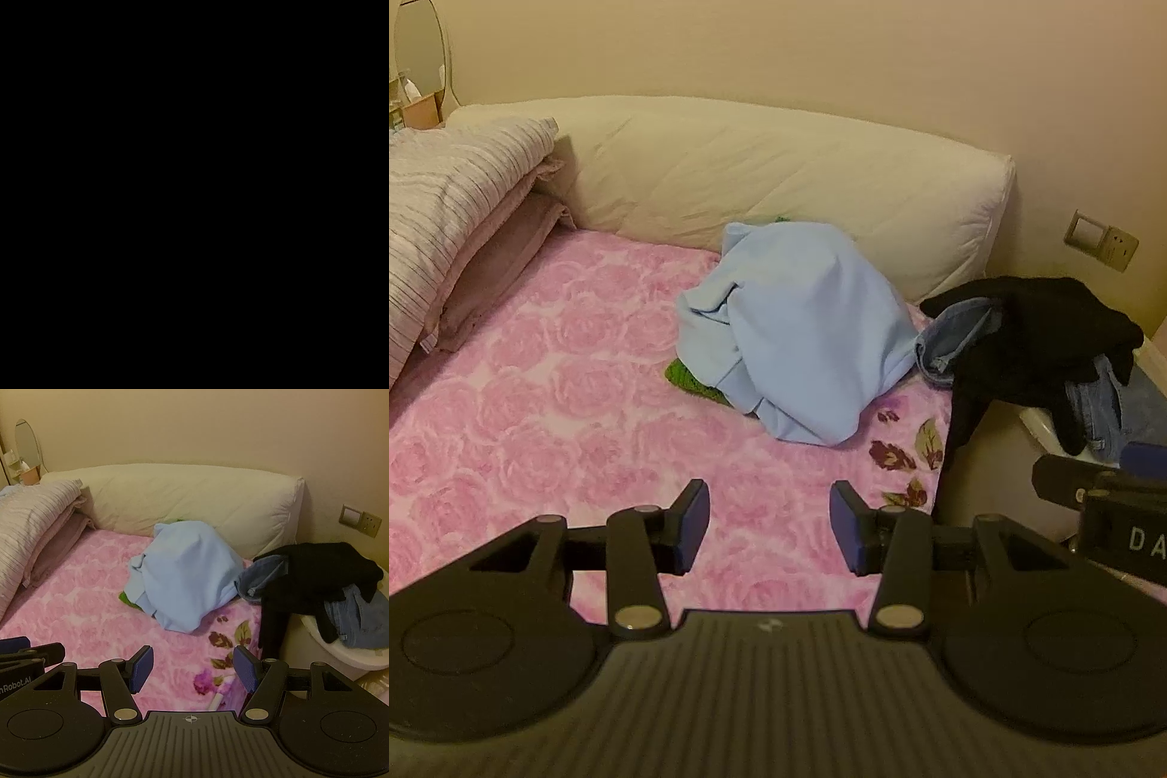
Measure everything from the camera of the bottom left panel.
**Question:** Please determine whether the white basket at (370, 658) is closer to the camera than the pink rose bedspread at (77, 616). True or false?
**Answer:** True

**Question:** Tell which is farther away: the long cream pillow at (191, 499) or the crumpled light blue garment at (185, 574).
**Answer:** The long cream pillow

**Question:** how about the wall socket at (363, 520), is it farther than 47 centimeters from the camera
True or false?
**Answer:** True

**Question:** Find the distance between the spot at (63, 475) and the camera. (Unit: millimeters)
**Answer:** 950 millimeters

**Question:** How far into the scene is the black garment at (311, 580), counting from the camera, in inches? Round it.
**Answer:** 20 inches

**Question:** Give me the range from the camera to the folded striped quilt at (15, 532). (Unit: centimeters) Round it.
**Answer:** 65 centimeters

